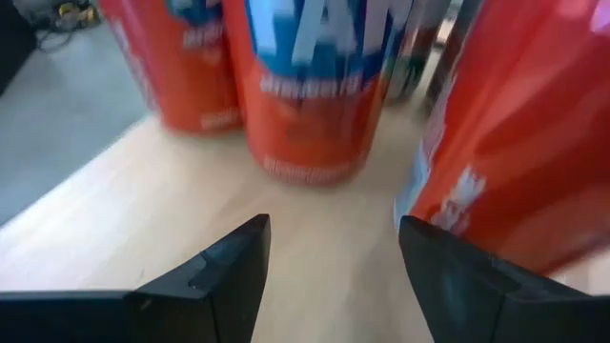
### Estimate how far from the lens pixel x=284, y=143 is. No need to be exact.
Approximately 12 cm.

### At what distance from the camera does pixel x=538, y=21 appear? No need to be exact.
It's roughly 6 cm from the lens.

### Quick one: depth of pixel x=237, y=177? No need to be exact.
15 cm.

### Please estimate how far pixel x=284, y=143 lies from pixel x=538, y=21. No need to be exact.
About 9 cm.

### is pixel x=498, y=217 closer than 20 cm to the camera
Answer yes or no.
yes

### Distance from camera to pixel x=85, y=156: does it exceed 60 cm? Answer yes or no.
yes

